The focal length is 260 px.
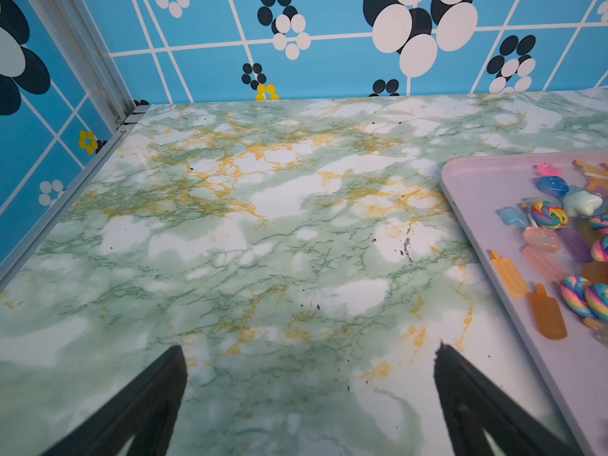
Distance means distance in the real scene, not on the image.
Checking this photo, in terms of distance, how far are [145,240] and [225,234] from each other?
0.070 meters

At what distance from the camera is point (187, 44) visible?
1.175 feet

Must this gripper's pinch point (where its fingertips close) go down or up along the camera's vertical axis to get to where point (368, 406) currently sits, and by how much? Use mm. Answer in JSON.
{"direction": "down", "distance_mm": 50}

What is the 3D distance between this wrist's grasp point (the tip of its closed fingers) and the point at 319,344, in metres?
0.080

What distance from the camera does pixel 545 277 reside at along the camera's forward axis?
0.193 meters

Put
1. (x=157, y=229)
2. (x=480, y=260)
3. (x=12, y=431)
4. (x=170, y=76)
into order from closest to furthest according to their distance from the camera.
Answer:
(x=12, y=431) < (x=480, y=260) < (x=157, y=229) < (x=170, y=76)

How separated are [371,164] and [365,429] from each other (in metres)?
0.222

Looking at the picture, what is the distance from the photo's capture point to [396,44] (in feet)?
1.205

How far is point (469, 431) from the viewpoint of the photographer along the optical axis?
0.077 metres

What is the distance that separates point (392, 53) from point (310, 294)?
0.369m

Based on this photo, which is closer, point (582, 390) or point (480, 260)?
point (582, 390)

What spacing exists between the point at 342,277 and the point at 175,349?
12.8 cm

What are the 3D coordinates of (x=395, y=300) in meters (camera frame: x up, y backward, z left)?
(-0.049, -0.189, -0.066)

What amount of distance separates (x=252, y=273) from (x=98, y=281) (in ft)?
0.397

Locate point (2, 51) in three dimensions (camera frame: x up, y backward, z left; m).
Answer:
(0.168, -0.251, 0.307)

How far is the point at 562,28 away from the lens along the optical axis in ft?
1.169

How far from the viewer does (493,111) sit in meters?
0.344

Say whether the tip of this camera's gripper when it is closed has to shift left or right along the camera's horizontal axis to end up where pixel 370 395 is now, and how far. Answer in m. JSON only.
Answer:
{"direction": "right", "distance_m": 0.039}

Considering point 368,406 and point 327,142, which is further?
point 327,142

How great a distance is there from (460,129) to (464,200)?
0.420ft

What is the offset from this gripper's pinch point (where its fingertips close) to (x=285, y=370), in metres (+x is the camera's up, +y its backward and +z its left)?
(-0.037, -0.066, 0.012)

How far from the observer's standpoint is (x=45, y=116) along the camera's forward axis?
0.293 m

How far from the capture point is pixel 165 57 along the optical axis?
0.369m

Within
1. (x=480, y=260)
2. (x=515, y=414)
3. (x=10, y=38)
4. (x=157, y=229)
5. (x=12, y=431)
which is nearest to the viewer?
(x=515, y=414)

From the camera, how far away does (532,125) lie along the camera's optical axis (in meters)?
0.320

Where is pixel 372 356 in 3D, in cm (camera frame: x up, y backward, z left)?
(-7.6, -16.7, -4.4)

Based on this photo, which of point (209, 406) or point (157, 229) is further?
point (157, 229)
